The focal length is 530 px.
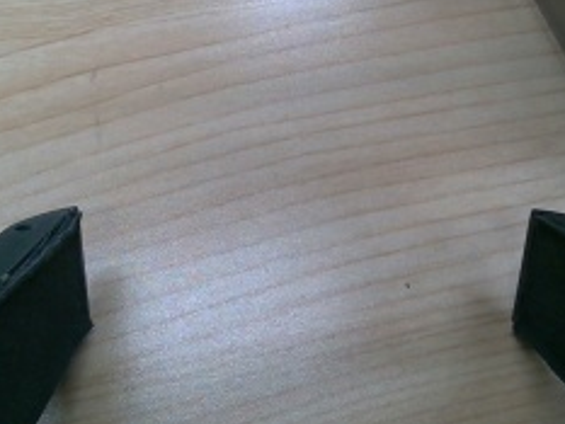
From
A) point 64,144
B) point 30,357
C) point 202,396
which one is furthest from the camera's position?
point 64,144

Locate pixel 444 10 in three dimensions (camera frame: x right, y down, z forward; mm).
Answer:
(43, -53, 141)

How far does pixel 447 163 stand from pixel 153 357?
0.245ft

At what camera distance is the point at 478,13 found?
0.464 ft

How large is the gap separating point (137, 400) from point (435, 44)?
0.109 m

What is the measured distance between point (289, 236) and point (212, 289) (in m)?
0.019

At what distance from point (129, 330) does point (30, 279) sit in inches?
1.24

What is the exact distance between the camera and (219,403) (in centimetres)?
9.3

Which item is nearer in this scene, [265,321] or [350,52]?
[265,321]

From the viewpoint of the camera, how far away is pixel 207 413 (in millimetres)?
92

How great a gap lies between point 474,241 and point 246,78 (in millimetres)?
64

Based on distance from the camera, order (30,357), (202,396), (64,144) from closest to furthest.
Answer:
(30,357) → (202,396) → (64,144)

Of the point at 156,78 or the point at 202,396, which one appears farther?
the point at 156,78

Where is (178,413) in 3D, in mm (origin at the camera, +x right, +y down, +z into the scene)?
(-18, 35, 92)

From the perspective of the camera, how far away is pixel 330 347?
0.324 ft

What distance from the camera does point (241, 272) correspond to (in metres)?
0.105

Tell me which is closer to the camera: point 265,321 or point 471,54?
point 265,321

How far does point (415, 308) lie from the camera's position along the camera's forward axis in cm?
10.3

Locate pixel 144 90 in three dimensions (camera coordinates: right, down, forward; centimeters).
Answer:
(-3.3, -2.9, 12.4)

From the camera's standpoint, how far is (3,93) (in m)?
0.122

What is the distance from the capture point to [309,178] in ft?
0.379

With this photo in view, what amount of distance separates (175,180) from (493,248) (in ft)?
0.223

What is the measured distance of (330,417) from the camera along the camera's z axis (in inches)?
3.66
